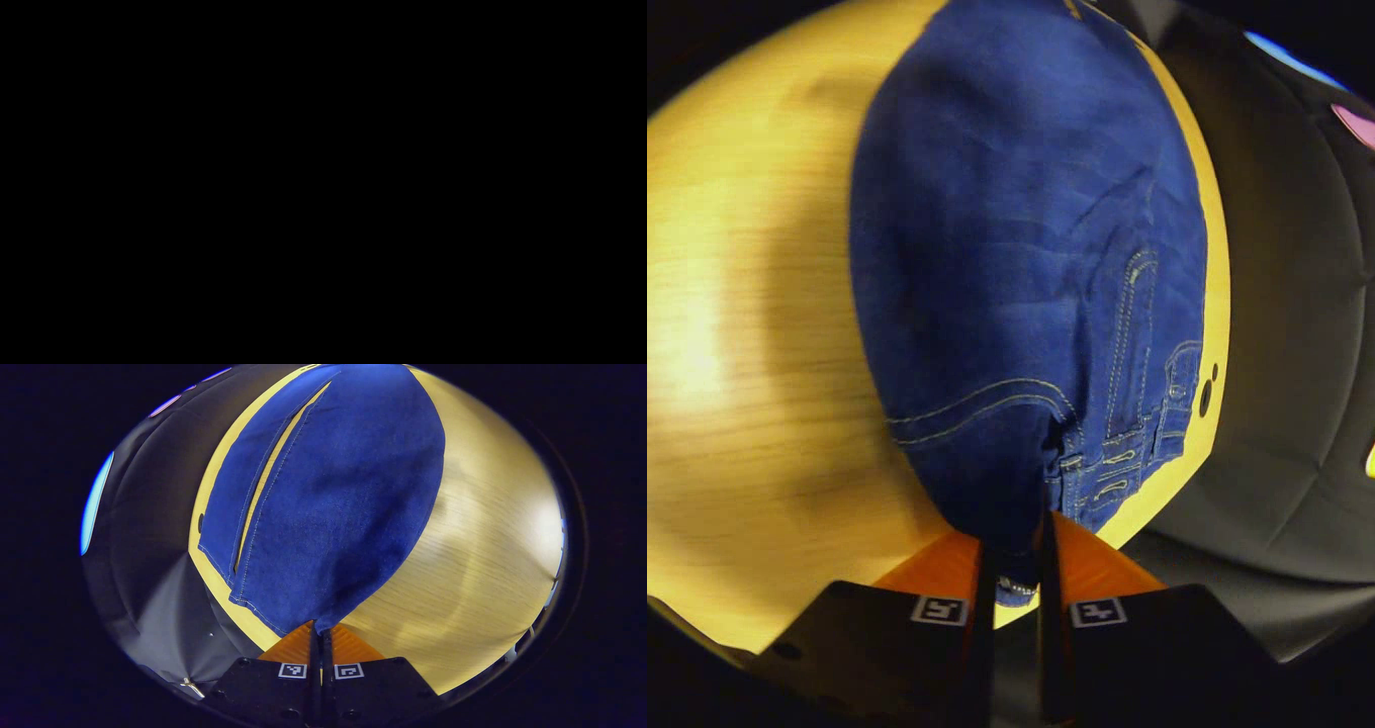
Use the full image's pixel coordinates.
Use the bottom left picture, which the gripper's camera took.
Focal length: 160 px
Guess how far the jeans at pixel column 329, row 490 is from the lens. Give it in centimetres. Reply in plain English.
Roughly 13.0 centimeters from the viewpoint.
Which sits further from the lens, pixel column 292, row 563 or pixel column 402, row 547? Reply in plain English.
It would be pixel column 292, row 563.
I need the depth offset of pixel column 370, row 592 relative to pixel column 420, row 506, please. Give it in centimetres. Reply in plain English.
Estimated 2.1 centimeters.
